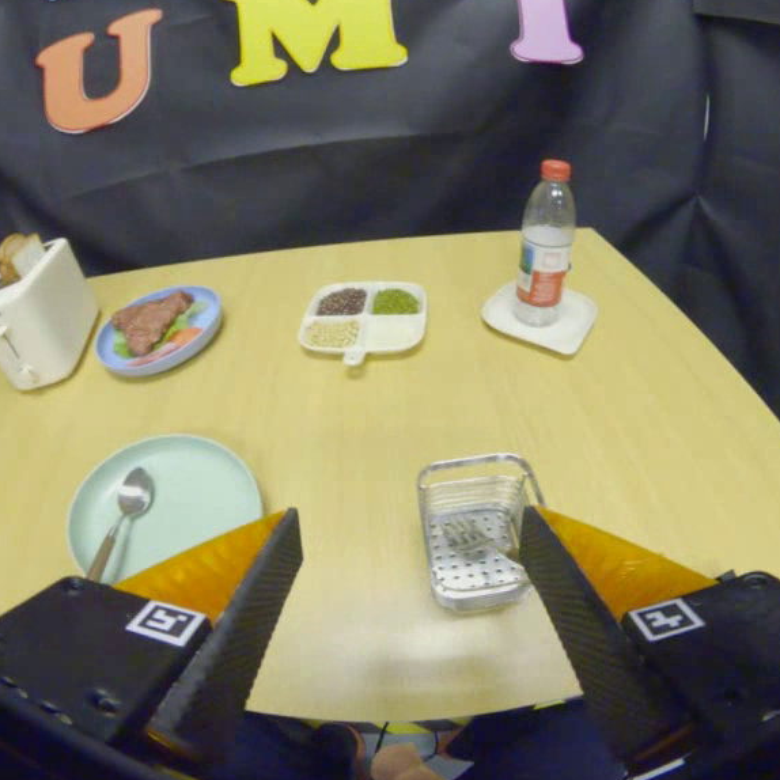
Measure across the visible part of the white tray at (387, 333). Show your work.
Real span ≈ 16.4 cm
Edge pixels: (300, 324), (426, 324)
Span in pixels = 426 - 300 = 126 px
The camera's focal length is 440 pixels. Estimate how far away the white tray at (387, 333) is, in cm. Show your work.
Distance from the camera = focal length × real span / span in pixels = 440 × 16.4 / 126 = 57.3 cm
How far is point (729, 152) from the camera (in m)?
0.691
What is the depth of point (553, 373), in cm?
47.7
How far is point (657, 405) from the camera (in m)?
0.414
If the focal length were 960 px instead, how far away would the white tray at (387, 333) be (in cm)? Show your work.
Distance from the camera = focal length × real span / span in pixels = 960 × 16.4 / 126 = 125.0 cm
